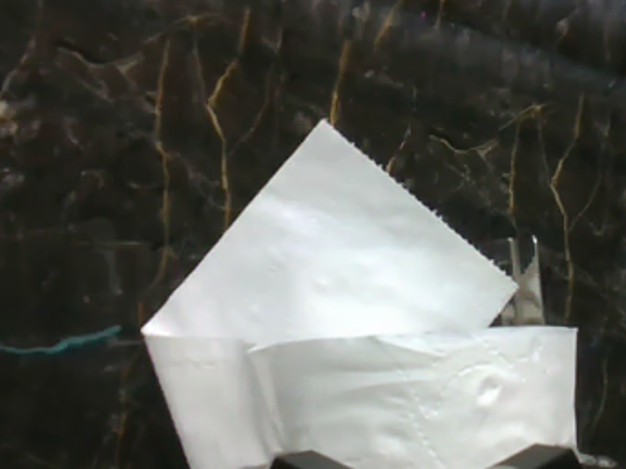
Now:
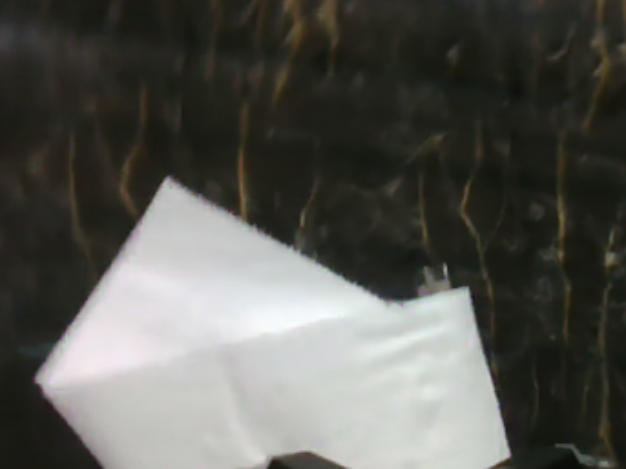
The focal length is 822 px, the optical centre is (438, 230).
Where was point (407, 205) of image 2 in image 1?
[497, 170]
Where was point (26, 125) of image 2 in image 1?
[123, 26]
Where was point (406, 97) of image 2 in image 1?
[510, 61]
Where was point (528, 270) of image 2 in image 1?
[612, 259]
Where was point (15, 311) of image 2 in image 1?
[81, 216]
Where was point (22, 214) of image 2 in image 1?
[105, 117]
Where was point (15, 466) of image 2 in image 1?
[55, 381]
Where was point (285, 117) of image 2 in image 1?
[385, 62]
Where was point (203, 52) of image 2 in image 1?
out of view
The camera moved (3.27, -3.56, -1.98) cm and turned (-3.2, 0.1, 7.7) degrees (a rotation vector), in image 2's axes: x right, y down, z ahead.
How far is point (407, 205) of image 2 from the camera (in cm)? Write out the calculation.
Same point in image 1: (497, 170)
Lens distortion: small
With the camera's turn undone = (497, 170) rotated by (3.2, -0.1, -7.7) degrees = (484, 116)
Parallax in y = 116 − 205 = -89 px
Pixels from centre = 116 − 230 = -114 px
Depth = (focal length × move down − pixels from centre × move ahead) ÷ parallax = (822 × (-3.56) − (-114) × (-1.98)) ÷ (-89) = (-2926.32 − 225.72) ÷ (-89) = -3152.04 ÷ (-89) = 35.4 cm
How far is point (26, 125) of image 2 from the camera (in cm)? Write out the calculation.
Same point in image 1: (123, 26)
Lens distortion: small
With the camera's turn undone = (123, 26) rotated by (3.2, -0.1, -7.7) degrees = (89, 22)
Parallax in y = 22 − 125 = -103 px
Pixels from centre = 22 − 230 = -208 px
Depth = (focal length × move down − pixels from centre × move ahead) ÷ parallax = (822 × (-3.56) − (-208) × (-1.98)) ÷ (-103) = (-2926.32 − 411.84) ÷ (-103) = -3338.16 ÷ (-103) = 32.4 cm
